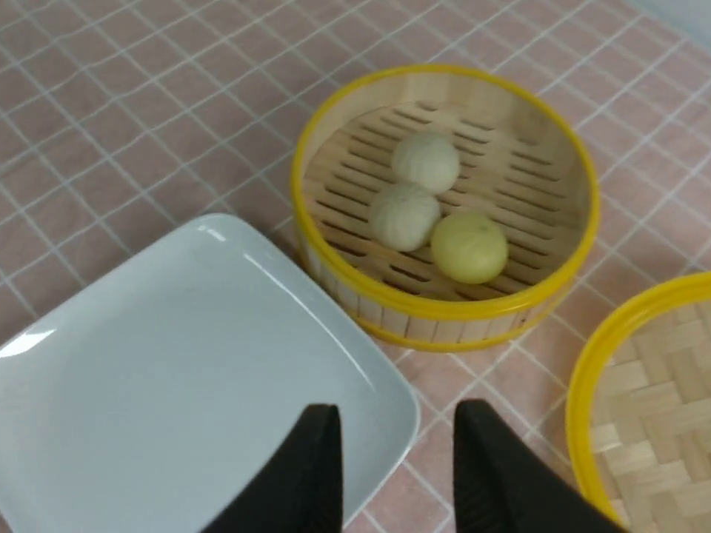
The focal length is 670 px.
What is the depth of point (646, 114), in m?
0.61
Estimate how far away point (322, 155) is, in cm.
54.4
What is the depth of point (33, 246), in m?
0.53
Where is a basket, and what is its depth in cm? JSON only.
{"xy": [525, 183], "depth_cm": 53.8}
